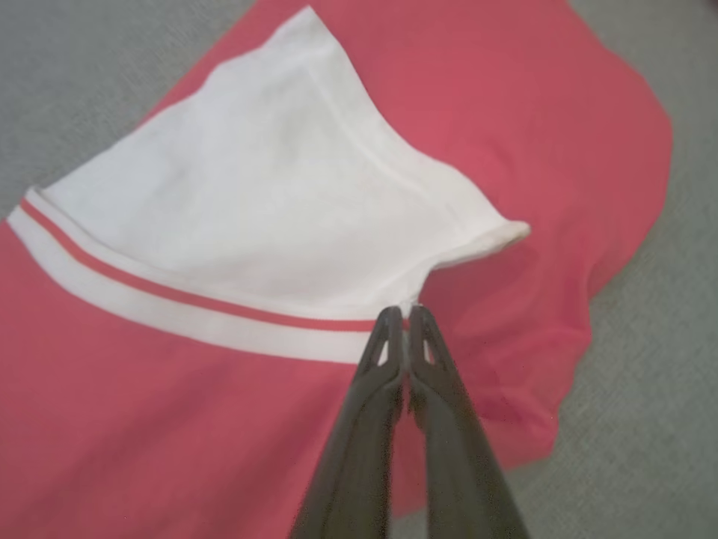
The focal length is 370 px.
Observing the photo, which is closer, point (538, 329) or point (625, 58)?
point (538, 329)

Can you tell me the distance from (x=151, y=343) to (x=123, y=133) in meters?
0.089

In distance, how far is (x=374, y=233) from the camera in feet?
0.444

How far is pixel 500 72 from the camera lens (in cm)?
16.4

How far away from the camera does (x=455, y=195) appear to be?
13.8 centimetres

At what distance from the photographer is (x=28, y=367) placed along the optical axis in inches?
5.03

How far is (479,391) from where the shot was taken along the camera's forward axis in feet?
0.404

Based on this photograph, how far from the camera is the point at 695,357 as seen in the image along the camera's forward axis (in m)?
0.147

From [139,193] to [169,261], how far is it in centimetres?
2.8

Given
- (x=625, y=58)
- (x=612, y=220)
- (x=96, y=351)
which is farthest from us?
(x=625, y=58)

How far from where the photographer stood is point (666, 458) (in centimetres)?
13.8

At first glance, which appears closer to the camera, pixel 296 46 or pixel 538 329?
pixel 538 329

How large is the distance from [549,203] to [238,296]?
0.125 meters

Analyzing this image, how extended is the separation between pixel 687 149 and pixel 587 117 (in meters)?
0.064

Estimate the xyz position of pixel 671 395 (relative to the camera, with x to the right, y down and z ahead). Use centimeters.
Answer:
(13.9, 5.6, 14.2)

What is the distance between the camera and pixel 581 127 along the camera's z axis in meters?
0.161

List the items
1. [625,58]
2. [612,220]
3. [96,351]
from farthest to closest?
1. [625,58]
2. [612,220]
3. [96,351]

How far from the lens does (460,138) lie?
6.04 inches

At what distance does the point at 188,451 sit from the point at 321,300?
0.066 meters

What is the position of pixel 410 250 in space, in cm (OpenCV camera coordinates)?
(1.9, -0.7, 13.3)

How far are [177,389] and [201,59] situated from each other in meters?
0.134

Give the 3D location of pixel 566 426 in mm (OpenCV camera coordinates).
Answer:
(83, 63, 135)

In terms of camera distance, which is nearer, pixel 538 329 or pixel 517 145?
pixel 538 329
